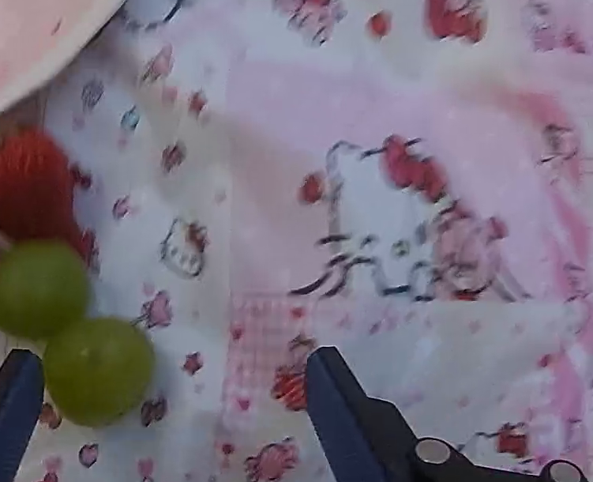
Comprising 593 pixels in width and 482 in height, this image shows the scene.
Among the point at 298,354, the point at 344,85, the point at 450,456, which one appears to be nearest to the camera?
the point at 450,456

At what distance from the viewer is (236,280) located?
0.146 m

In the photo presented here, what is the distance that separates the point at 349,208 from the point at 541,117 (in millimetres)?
94

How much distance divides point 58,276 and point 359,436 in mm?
94

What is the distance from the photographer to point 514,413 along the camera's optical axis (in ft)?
0.479

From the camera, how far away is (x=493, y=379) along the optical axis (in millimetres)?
146

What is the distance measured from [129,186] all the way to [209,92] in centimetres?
4.2

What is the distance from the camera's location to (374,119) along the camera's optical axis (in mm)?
160

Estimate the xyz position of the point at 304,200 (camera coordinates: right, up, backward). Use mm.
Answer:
(2, 12, -146)

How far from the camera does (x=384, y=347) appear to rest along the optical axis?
142 millimetres

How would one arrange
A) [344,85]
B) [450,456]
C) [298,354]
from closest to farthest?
[450,456] → [298,354] → [344,85]

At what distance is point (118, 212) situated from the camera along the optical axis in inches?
6.06

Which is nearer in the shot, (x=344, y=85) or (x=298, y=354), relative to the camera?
(x=298, y=354)

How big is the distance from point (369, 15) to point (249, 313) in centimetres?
12.2

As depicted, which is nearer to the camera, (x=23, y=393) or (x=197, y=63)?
(x=23, y=393)

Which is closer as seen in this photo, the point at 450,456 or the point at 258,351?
the point at 450,456

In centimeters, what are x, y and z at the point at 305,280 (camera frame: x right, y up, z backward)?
(0.3, -1.1, -14.3)

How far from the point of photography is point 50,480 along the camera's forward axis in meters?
0.122

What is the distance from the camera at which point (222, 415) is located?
135mm

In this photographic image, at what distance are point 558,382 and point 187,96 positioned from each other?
15.9cm

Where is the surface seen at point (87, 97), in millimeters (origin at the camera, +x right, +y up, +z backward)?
(-73, 52, -156)

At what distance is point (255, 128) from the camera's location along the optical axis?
148 millimetres

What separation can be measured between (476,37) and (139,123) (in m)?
0.136
